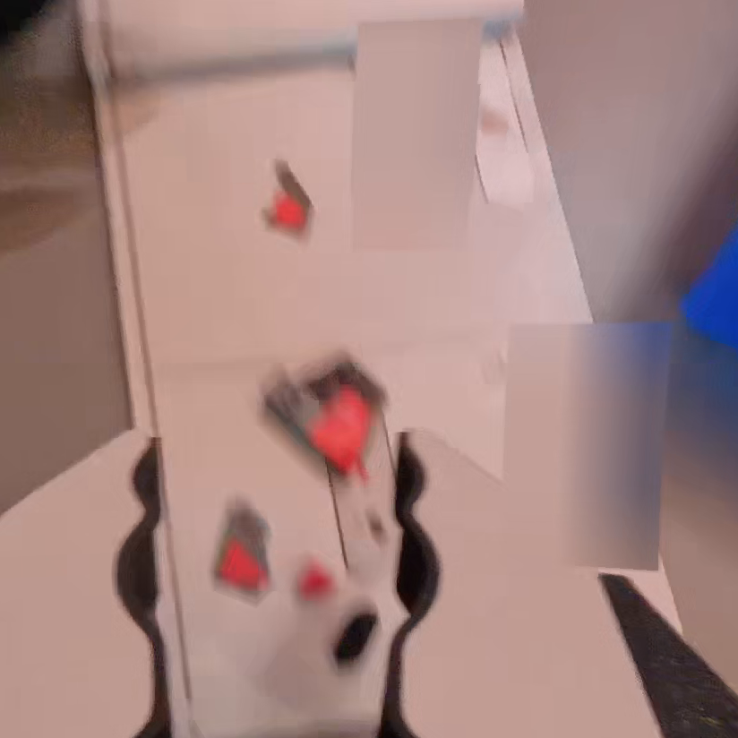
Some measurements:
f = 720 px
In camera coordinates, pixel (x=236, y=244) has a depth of 21 cm.
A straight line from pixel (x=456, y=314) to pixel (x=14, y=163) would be 14 cm long.
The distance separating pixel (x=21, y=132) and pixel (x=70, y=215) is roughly 3 cm.
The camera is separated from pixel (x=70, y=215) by 21 cm.
